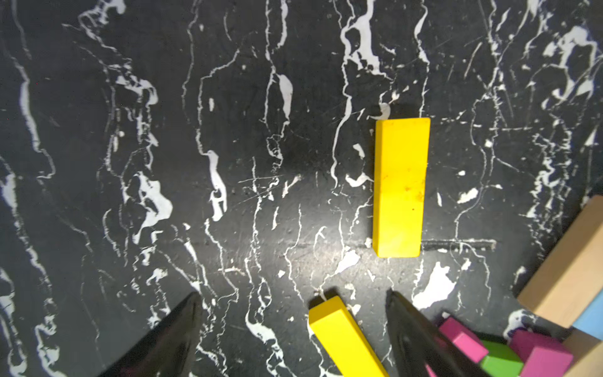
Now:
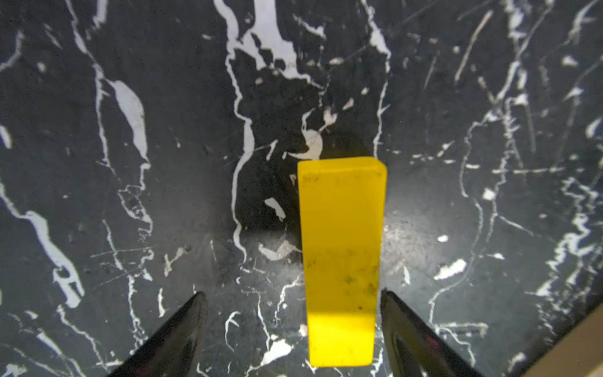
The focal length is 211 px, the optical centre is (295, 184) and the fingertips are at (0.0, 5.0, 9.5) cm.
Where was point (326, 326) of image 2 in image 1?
[391, 221]
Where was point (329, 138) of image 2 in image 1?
[394, 108]
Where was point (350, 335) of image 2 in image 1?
[406, 229]
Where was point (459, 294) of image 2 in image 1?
[474, 215]
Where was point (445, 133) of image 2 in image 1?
[460, 105]
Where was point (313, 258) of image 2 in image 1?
[386, 173]
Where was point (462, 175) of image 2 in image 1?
[471, 131]
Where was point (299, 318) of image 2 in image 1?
[366, 232]
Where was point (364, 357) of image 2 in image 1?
[414, 249]
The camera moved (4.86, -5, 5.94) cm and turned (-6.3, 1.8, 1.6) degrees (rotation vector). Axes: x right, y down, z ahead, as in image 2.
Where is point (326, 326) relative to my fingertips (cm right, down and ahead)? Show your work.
Same point in image 1: (391, 221)
Lens distortion: small
Corrected for the turn = (391, 221) rotated by (6.3, -1.8, -1.6) degrees = (383, 195)
Parallax in y = 195 − 326 = -131 px
Pixels from centre = 195 − 184 = 11 px
Depth = (focal length × move down − pixels from centre × move ahead) ÷ parallax = (211 × (-5) − 11 × 5.94) ÷ (-131) = (-1055 − 65.34) ÷ (-131) = -1120.34 ÷ (-131) = 8.6 cm
Right of the camera ≈ 1.3 cm
Down from the camera ≈ 5.5 cm
From the fingertips = (right, down, depth) − fingertips = (1.3, 5.5, 8.6) − (0.0, 5.0, 9.5) = (1.3, 0.5, -0.9) cm
Would the fingertips close on that exact spot? yes
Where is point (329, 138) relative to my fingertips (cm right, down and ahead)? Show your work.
Same point in image 1: (394, 108)
Lens distortion: small
Corrected for the turn = (394, 108) rotated by (6.3, -1.8, -1.6) degrees = (388, 79)
Parallax in x = 388 − 329 = 59 px
Pixels from centre = 388 − 295 = 93 px
Depth = (focal length × move right − pixels from centre × move ahead) ÷ parallax = (211 × 4.86 − 93 × 5.94) ÷ 59 = (1025.46 − 552.42) ÷ 59 = 473.04 ÷ 59 = 8.0 cm
Right of the camera ≈ 1.3 cm
Down from the camera ≈ -1.6 cm
From the fingertips = (right, down, depth) − fingertips = (1.3, -1.6, 8.0) − (0.0, 5.0, 9.5) = (1.3, -6.6, -1.5) cm
Would the fingertips close on that exact spot? no
